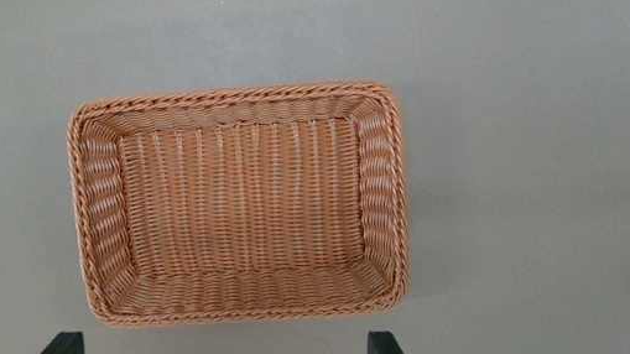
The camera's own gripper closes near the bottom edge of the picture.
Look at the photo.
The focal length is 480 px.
How far are the tips of the gripper jaws from the brown basket near x=238, y=201 (cm)? Just the number.

38.9

